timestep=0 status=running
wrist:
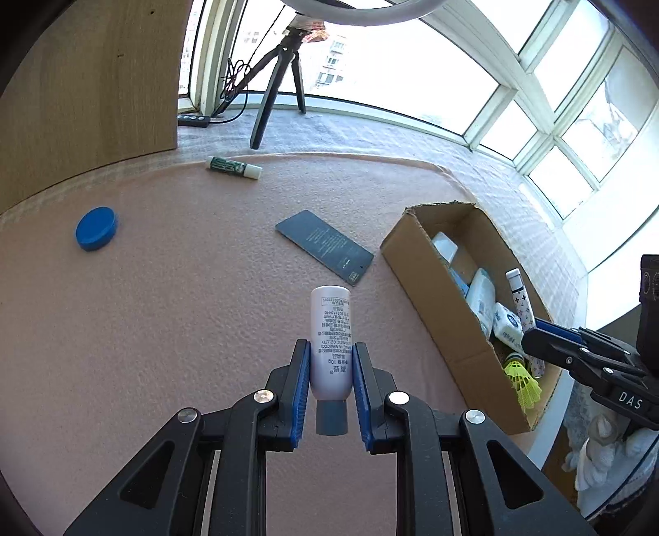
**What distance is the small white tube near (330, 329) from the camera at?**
That's 11.4 centimetres.

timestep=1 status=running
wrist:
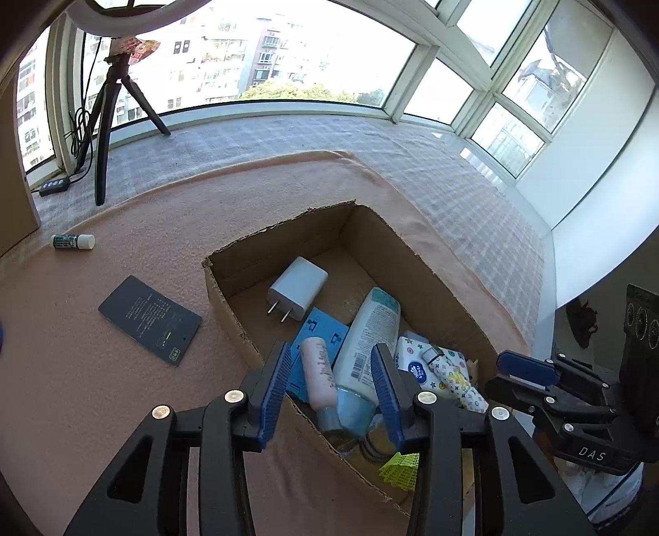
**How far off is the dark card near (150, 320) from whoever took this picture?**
17.7 centimetres or so.

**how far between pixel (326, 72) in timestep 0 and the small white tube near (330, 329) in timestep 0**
55.6 centimetres

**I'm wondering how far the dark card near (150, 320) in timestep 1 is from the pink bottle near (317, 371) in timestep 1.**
That's roughly 14.9 centimetres.

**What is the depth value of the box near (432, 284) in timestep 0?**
The camera is 22.3 centimetres from the box near (432, 284) in timestep 0.

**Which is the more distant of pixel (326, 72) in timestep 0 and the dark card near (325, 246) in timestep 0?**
Pixel (326, 72) in timestep 0 is further away.

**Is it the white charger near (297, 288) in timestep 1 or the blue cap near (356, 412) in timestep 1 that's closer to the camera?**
Pretty sure it's the blue cap.

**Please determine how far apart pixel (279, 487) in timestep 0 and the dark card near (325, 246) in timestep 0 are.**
About 22.1 centimetres apart.

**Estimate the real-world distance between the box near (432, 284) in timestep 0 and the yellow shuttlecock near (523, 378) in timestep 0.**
Just about 13.9 centimetres.

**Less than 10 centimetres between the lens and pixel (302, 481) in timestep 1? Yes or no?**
No.

